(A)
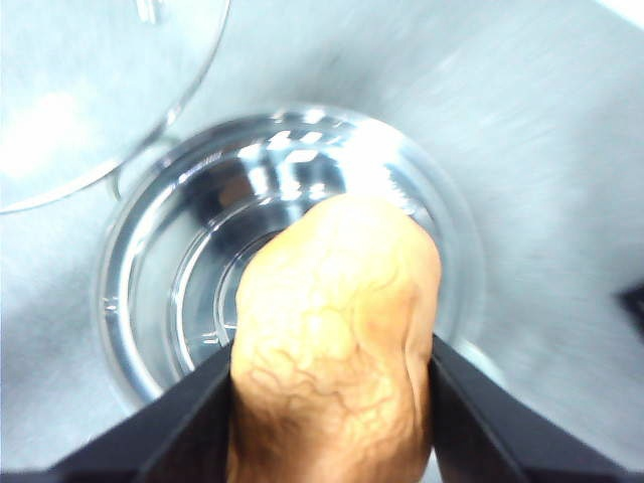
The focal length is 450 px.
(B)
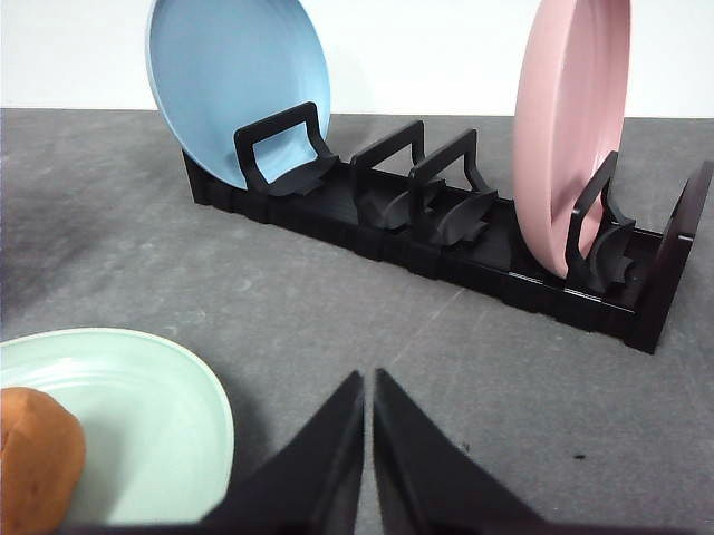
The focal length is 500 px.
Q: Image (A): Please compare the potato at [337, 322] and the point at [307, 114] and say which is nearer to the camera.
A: Between the potato at [337, 322] and the point at [307, 114], the lens is nearest to the potato at [337, 322].
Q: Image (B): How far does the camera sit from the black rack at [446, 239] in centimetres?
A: The black rack at [446, 239] sits 37.3 cm from the camera.
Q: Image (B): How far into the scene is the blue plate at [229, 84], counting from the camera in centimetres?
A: Judging by eye, the blue plate at [229, 84] is 46.1 cm from the camera.
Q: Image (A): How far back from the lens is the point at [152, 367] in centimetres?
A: The point at [152, 367] lies at roughly 29.1 cm from the camera.
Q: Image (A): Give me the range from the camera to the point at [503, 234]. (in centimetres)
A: The distance from the camera to the point at [503, 234] is 43.4 cm.
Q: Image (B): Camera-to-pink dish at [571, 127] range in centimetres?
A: Looking through the camera, the pink dish at [571, 127] is about 36.3 cm away.
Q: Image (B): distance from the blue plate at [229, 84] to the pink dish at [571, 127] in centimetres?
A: Measured in 3D, the distance from the blue plate at [229, 84] to the pink dish at [571, 127] is 29.7 cm.
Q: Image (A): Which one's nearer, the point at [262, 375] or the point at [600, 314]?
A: Comparing the point at [262, 375] and the point at [600, 314], the smaller distance from the camera belongs to the point at [262, 375].
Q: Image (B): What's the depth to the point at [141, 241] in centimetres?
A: The distance between the lens and the point at [141, 241] is 42.7 cm.
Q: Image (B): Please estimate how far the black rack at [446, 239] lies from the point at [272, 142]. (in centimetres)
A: Measured point to point, the black rack at [446, 239] and the point at [272, 142] are 21.7 cm apart.
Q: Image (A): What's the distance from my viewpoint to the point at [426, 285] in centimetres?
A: The camera is separated from the point at [426, 285] by 10.8 cm.
